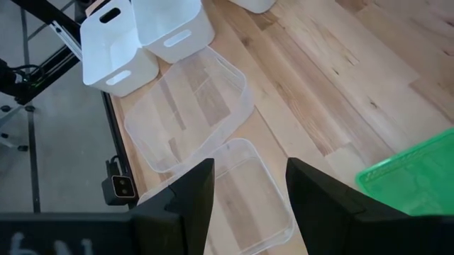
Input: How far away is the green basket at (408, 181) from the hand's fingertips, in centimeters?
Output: Roughly 28.9 cm
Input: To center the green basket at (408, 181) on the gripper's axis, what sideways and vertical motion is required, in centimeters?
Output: 21.7 cm to the right, 11.0 cm down
